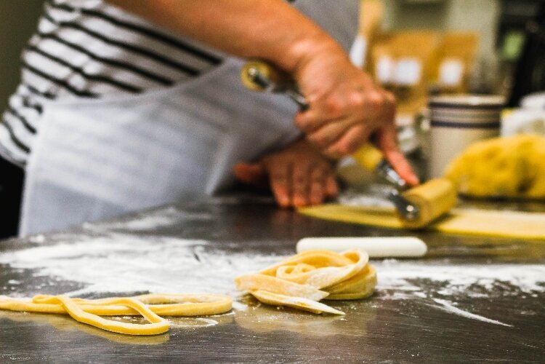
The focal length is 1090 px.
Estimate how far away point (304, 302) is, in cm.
83.1
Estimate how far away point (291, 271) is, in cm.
87.9
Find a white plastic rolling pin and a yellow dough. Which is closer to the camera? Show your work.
White plastic rolling pin: at (368, 245), depth ≈ 95.1 cm
Yellow dough: at (313, 279), depth ≈ 85.1 cm
Comparison: 85.1 < 95.1
Closer: yellow dough
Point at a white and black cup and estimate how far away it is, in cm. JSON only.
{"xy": [460, 126], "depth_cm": 137.2}
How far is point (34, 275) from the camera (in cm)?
89.5
